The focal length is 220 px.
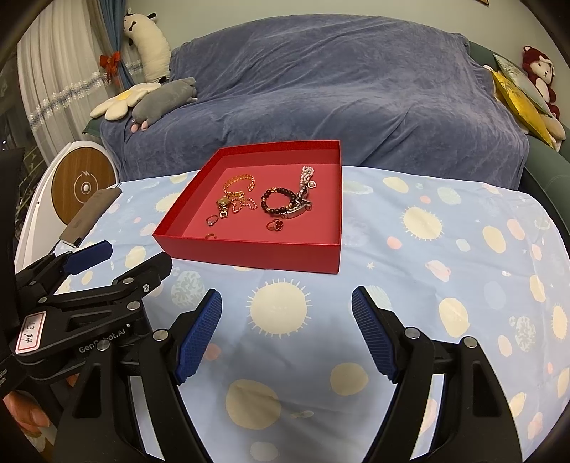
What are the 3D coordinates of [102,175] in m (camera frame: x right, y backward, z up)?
(-1.026, -0.882, 0.314)

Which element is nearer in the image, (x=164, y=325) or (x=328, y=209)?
(x=164, y=325)

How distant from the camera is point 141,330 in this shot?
0.08m

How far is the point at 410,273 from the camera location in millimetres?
221

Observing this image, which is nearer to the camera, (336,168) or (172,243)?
(172,243)

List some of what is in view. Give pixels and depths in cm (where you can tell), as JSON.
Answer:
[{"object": "pink bead strand", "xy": [306, 176]}, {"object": "chain", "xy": [236, 208]}, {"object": "dark bead bracelet", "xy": [278, 201]}, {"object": "brown phone-like slab", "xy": [91, 213]}, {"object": "shallow red box", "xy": [249, 254], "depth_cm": 23.9}]

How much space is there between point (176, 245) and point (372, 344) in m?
0.25

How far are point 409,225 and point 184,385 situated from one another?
0.34 m

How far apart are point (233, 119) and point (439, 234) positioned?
816 mm

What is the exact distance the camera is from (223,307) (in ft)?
0.75

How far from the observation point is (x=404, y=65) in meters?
0.77

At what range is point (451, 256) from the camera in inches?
8.80

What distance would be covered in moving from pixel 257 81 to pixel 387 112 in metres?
0.72

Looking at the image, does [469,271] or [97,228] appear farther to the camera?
[97,228]

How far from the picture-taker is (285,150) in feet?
1.28

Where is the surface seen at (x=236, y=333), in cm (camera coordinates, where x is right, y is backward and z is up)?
(-5.1, -20.6, -10.6)

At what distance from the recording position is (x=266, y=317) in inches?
8.47

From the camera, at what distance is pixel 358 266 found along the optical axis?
0.794ft
